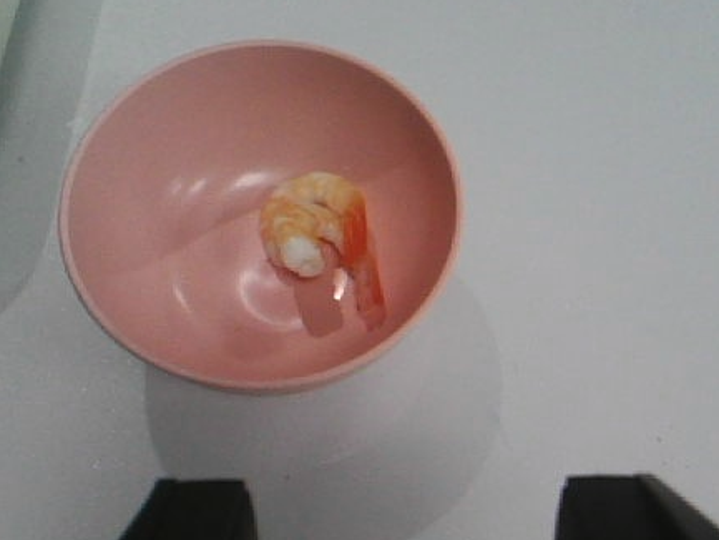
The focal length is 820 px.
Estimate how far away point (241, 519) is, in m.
0.108
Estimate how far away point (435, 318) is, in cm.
32.9
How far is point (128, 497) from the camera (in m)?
0.297
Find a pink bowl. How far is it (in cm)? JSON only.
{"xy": [173, 171], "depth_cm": 31.2}
